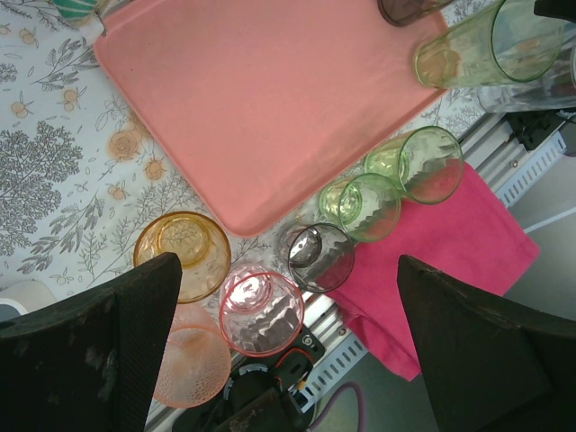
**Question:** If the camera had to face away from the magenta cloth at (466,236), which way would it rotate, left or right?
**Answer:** left

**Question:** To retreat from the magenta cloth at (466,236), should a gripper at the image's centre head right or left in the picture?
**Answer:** left

